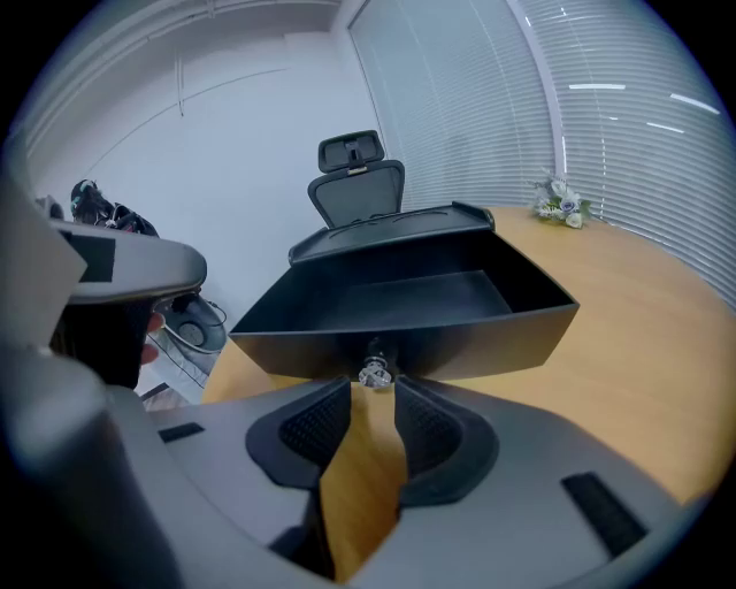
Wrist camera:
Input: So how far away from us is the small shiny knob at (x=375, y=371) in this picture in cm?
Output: 10.2 cm
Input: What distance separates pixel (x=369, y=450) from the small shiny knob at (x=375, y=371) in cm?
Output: 5.4 cm
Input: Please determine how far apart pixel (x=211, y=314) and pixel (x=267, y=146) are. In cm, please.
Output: 115.9 cm
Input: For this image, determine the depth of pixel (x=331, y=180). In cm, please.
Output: 71.7 cm
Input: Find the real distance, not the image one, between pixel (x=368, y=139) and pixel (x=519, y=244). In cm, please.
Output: 78.2 cm
